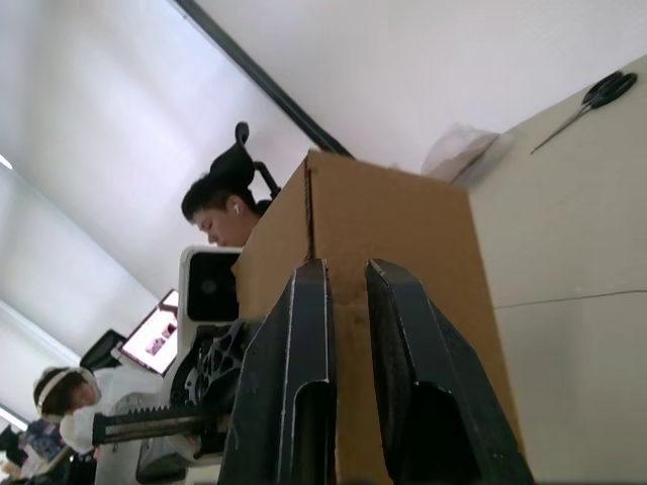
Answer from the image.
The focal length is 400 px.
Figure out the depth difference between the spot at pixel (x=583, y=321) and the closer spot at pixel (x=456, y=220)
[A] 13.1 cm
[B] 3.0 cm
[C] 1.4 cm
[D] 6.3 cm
[A] 13.1 cm
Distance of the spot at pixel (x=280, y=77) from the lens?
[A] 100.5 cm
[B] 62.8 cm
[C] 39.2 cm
[A] 100.5 cm
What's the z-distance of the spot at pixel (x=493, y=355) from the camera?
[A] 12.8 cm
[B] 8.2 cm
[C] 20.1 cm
[A] 12.8 cm
